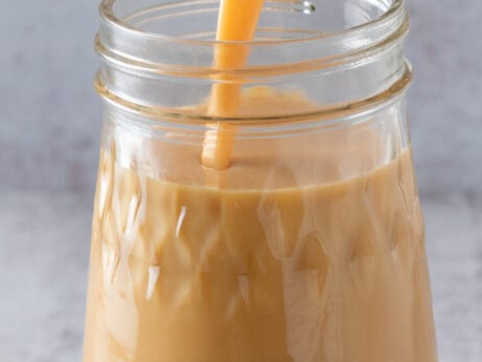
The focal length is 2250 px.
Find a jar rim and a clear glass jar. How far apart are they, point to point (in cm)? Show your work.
Jar rim: pixel (265, 51), depth ~ 51.3 cm
Clear glass jar: pixel (259, 298), depth ~ 49.3 cm
Offset across the image ~ 5.7 cm
Depth offset = 51.3 - 49.3 = 2.0 cm
Distance = sqrt(offset across the image**2 + depth offset**2) = sqrt(5.7**2 + 2.0**2) = 6.0 cm
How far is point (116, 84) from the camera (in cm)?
50.7
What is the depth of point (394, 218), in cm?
50.7
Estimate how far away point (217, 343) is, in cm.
49.6
